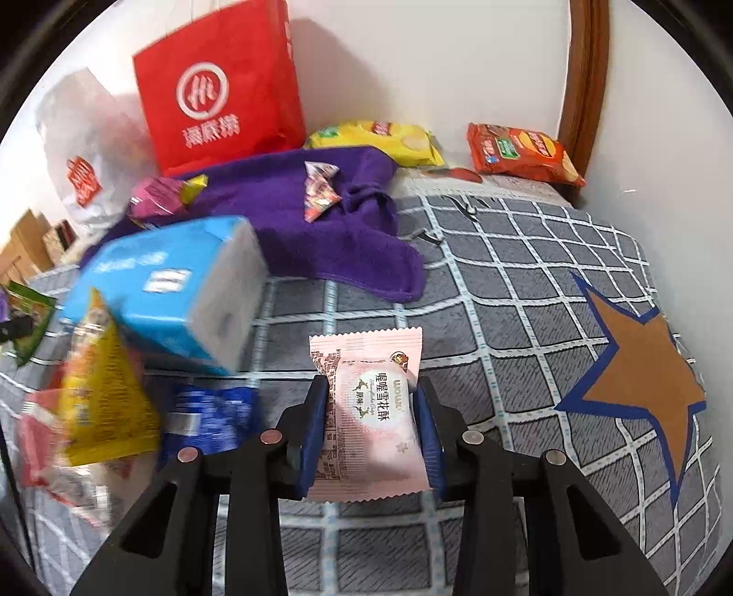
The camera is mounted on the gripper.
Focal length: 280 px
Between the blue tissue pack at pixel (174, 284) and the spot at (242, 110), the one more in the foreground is the blue tissue pack at pixel (174, 284).
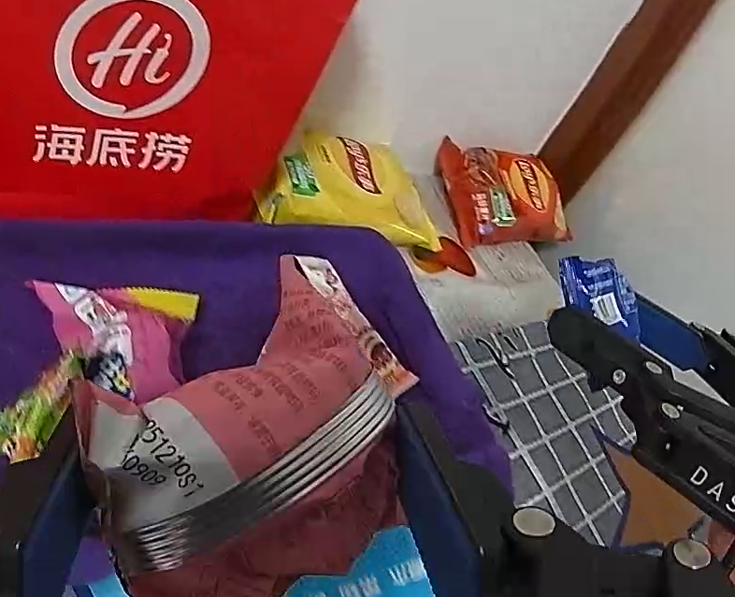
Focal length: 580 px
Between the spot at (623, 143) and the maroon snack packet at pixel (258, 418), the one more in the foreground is the maroon snack packet at pixel (258, 418).
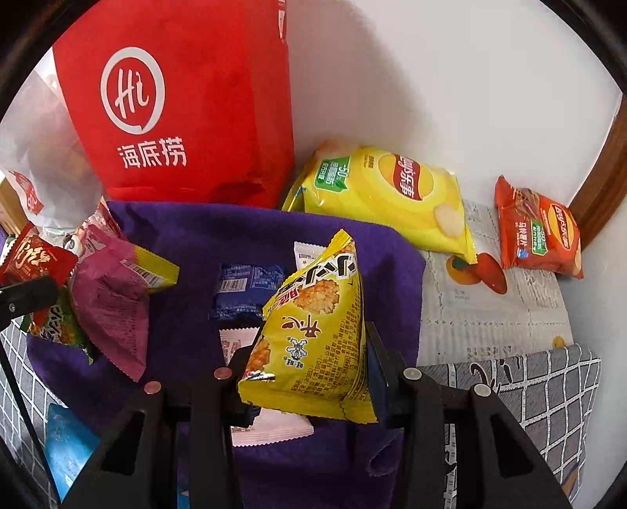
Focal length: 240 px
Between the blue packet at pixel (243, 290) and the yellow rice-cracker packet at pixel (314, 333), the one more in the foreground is the yellow rice-cracker packet.
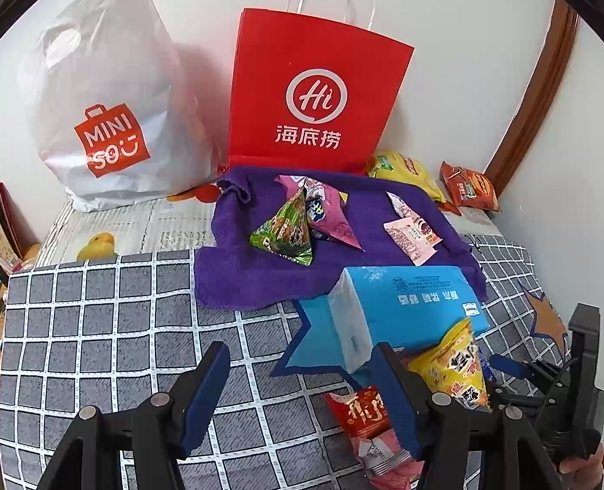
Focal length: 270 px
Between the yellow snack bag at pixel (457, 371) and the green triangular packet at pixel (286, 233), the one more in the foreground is the yellow snack bag.
